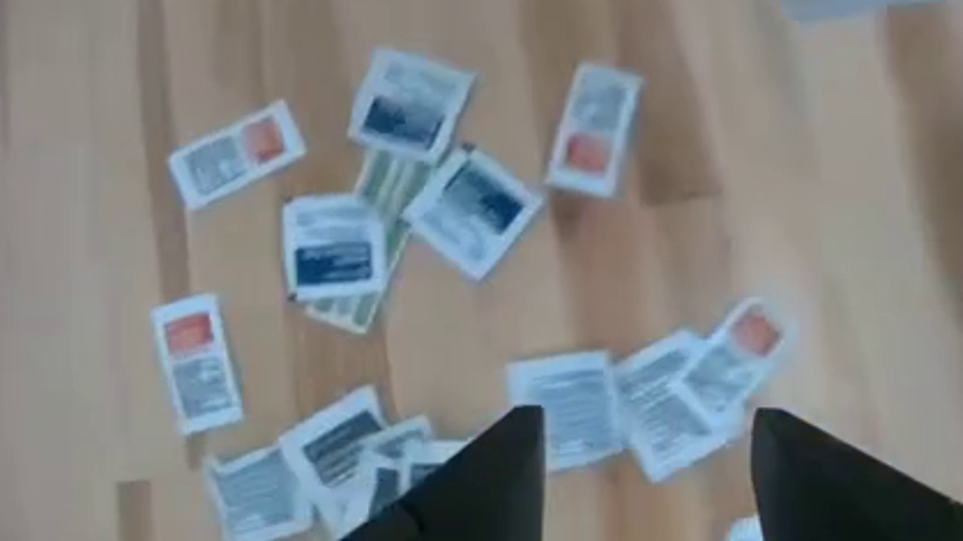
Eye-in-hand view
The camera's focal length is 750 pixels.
### From the tips of the fingers, how far is it to the green-striped packet?
1) 28.2 centimeters 2) 13.1 centimeters 3) 129.2 centimeters 4) 60.3 centimeters
1) 28.2 centimeters

